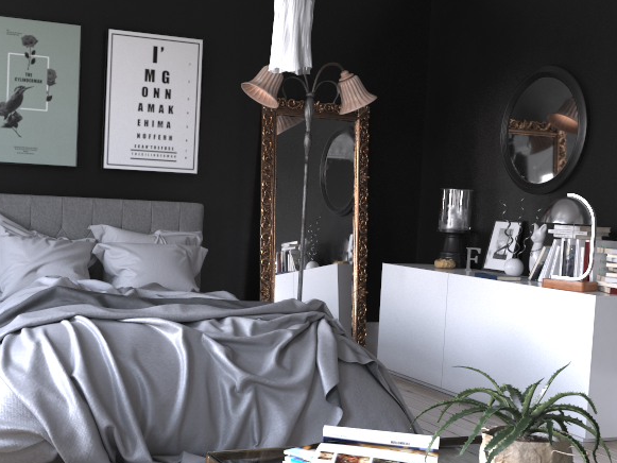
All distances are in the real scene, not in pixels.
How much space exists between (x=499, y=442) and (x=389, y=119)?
6.05m

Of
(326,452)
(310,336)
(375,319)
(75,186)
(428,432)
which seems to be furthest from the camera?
(375,319)

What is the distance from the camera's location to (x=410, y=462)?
2.48 metres

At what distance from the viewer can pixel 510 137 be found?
730 centimetres

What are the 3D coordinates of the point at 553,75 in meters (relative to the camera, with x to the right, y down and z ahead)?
(1.74, -1.10, 6.88)

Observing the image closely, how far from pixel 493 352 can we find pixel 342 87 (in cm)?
233

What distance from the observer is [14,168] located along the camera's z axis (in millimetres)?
6888

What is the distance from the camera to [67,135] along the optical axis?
276 inches

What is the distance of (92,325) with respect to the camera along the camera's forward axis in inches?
182

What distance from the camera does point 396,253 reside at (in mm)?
8376

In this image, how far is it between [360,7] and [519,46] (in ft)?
4.89

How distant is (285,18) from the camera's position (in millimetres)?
3782

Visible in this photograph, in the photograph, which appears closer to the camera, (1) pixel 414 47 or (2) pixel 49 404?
(2) pixel 49 404

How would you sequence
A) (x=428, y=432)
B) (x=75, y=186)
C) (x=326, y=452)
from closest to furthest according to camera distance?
1. (x=326, y=452)
2. (x=428, y=432)
3. (x=75, y=186)

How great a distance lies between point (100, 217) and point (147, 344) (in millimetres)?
2565

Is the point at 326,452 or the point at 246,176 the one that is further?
the point at 246,176

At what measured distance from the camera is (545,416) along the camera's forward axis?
2.49 meters

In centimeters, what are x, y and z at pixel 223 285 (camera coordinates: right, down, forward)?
(-70, 44, 767)

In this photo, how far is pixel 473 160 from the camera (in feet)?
25.5

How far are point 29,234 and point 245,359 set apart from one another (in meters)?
2.50

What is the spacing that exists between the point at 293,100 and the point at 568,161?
2.31 metres

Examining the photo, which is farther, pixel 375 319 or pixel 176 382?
pixel 375 319

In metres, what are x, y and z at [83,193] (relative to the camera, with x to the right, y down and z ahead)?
(-1.72, -0.29, 7.12)
